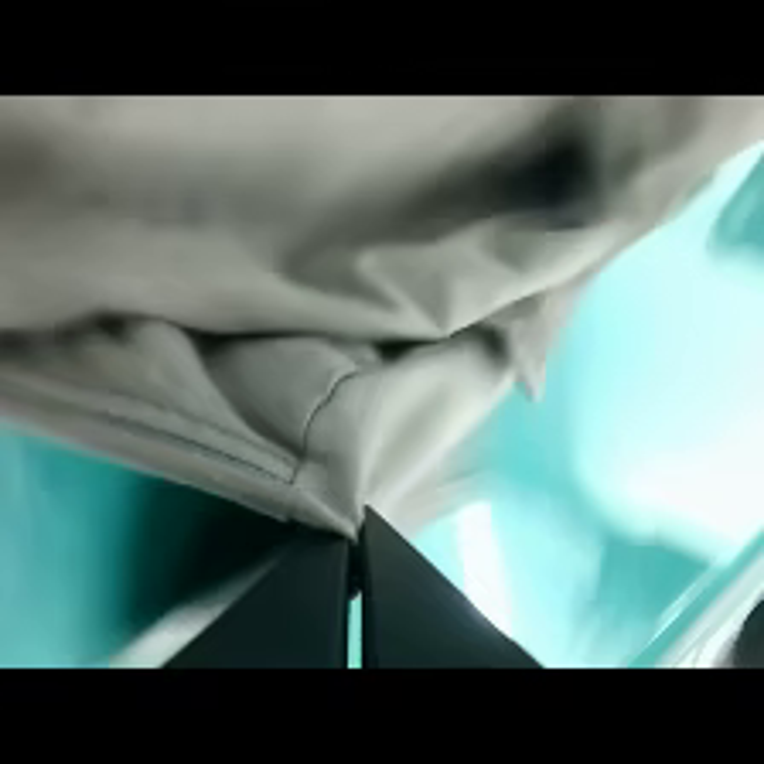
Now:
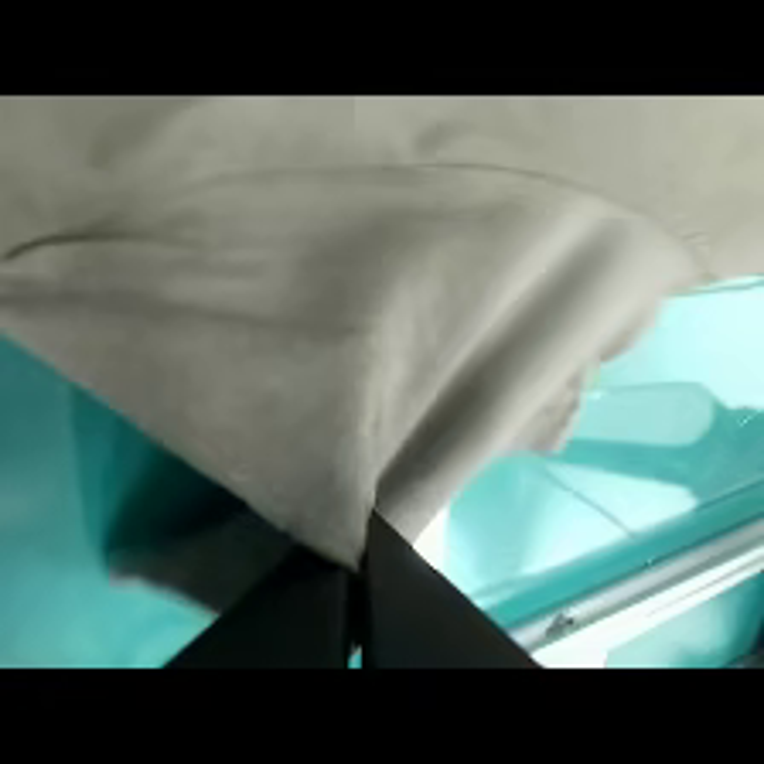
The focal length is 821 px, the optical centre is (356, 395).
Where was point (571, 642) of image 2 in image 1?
out of view
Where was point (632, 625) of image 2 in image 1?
out of view
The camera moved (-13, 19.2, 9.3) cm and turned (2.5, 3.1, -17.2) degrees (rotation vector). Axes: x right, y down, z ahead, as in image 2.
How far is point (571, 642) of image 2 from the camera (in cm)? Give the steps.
In image 1: out of view, so can't triangulate
Depth: about 38.3 cm
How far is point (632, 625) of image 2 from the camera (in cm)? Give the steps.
In image 1: out of view, so can't triangulate
Depth: about 41.5 cm
